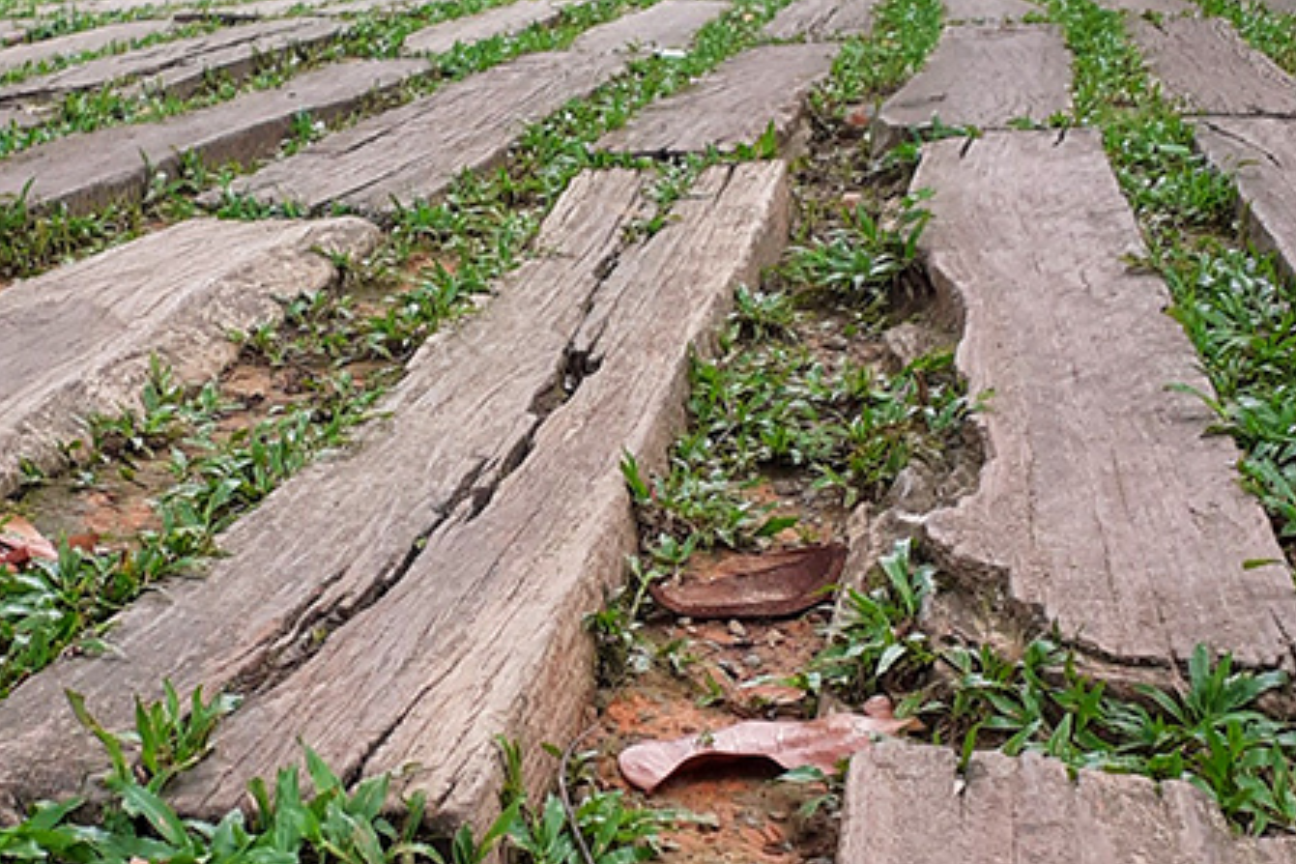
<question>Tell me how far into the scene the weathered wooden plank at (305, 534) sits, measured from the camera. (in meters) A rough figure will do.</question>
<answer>1.74 m or so.</answer>
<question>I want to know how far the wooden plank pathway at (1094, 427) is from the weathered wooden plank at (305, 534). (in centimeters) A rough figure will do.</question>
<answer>I get 52 cm.</answer>
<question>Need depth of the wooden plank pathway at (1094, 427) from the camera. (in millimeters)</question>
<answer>About 1869 mm from the camera.</answer>
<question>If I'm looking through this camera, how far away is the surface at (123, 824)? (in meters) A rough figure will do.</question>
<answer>Maybe 1.41 m.</answer>
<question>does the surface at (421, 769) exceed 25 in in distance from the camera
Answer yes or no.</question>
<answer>yes</answer>
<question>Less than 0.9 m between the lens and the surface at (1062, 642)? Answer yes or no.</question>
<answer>no</answer>
